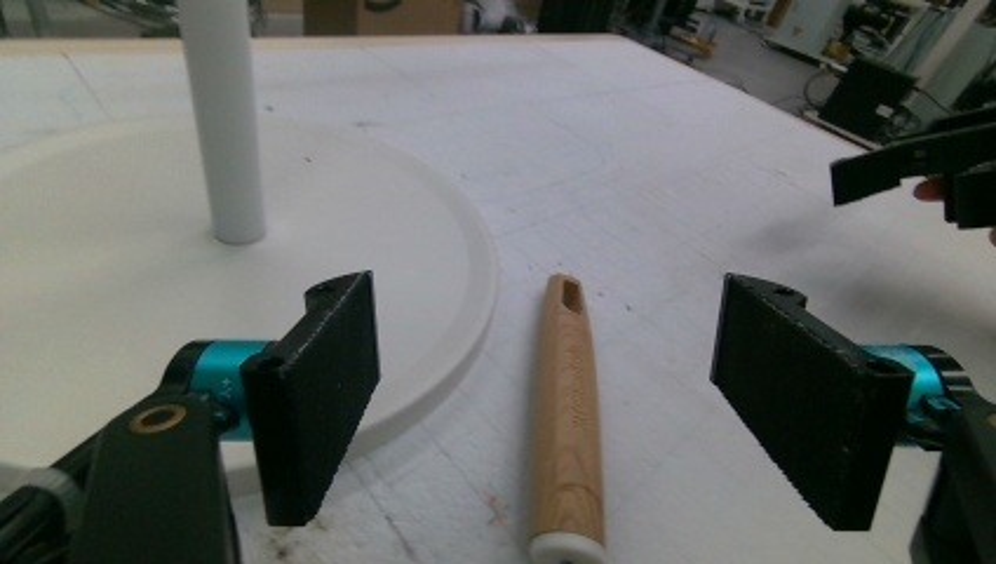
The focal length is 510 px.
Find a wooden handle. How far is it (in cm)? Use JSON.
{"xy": [569, 440], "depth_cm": 15.3}
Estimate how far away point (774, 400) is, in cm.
8.5
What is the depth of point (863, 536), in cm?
17.4
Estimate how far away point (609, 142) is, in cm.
39.2
